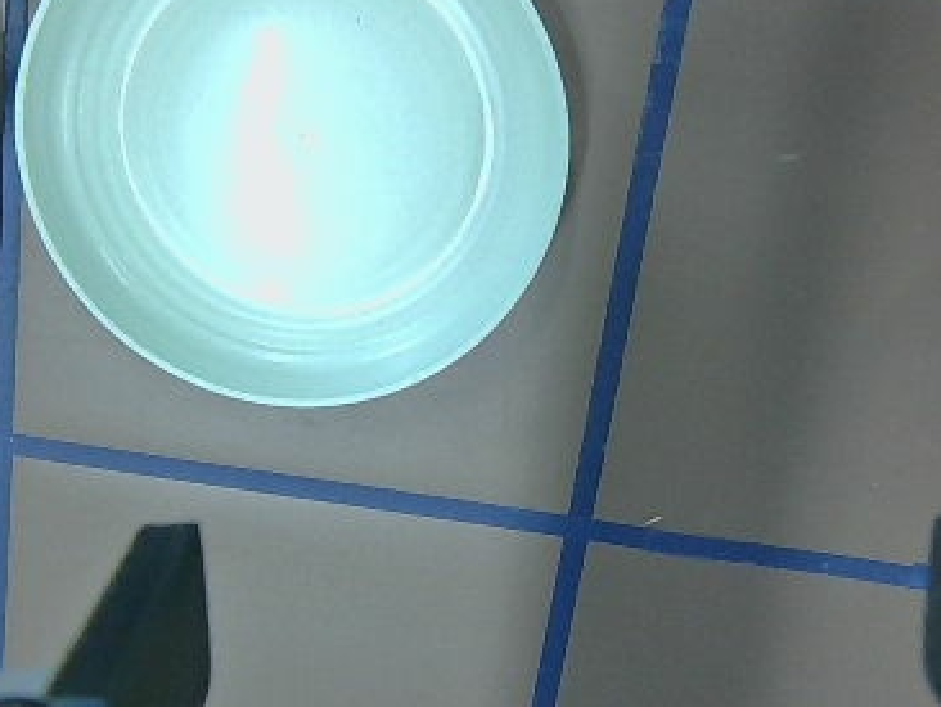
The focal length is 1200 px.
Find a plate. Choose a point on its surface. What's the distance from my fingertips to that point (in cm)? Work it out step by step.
Where the fingertips would meet: pixel (564, 545), depth ≈ 15.9 cm
Plate: pixel (294, 96), depth ≈ 44.0 cm
Ahead = object depth − fingertip depth = 44.0 − 15.9 = 28.1 cm
Right of the fingertips ≈ -7.8 cm
Down from the fingertips ≈ -9.6 cm
Total distance = √(ahead² + right² + down²) = √(28.1² + (-7.8)² + (-9.6)²) = 30.7 cm
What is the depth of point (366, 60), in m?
0.436
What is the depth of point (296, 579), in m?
0.504
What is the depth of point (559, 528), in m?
0.492
